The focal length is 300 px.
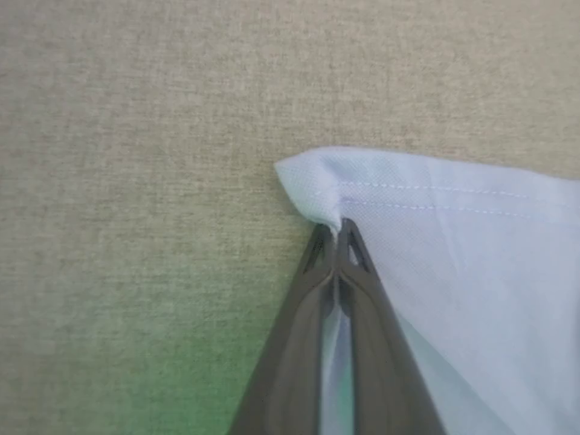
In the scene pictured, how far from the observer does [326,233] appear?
0.308 ft

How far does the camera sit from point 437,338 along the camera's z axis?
0.308ft

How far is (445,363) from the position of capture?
0.093 m

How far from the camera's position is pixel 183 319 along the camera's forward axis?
9.3 cm

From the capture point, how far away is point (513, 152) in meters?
0.104

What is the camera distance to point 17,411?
90mm

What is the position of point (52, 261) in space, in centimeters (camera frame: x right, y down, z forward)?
(-7.0, 1.3, 9.4)

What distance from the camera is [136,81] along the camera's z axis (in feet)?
0.339

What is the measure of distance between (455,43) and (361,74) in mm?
45

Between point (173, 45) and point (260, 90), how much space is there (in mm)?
35

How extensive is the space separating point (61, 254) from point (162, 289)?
32 mm

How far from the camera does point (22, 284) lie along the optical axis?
0.306ft

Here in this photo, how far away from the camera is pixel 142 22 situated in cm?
10.8

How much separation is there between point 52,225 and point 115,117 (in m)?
0.038

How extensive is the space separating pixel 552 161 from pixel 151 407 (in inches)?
6.50

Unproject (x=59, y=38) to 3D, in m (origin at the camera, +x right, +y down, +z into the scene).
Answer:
(-0.080, -0.063, 0.106)

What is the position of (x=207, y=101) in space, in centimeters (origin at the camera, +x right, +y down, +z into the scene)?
(-2.8, -4.0, 10.3)
